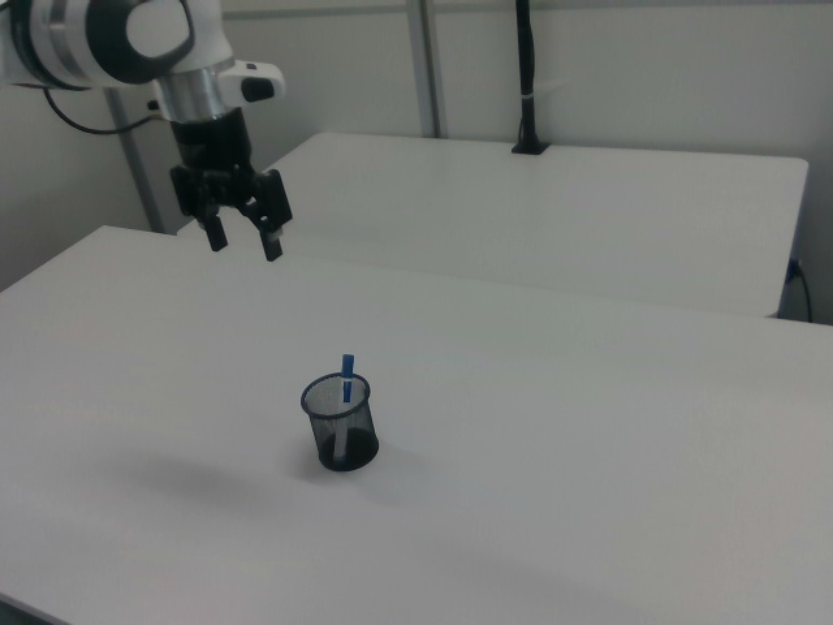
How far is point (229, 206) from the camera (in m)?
0.88
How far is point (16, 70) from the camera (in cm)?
72.4
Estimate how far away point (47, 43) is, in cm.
69.1
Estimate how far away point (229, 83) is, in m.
0.79
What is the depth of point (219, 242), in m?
0.94
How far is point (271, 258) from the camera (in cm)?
88.9
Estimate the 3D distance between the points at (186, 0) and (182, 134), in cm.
13.4
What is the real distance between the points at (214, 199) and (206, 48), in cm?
17.4
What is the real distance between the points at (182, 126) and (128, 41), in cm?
15.2
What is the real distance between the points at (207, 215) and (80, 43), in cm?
26.7
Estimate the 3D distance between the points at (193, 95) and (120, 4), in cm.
12.5
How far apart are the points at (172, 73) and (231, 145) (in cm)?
9.0
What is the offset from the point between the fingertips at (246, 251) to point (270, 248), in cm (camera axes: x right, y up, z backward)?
3.4, 0.2, 3.6
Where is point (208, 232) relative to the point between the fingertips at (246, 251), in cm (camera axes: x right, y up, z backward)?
-4.4, 2.3, 0.0
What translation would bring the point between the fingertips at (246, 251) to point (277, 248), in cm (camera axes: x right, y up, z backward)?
4.2, 0.2, 3.2
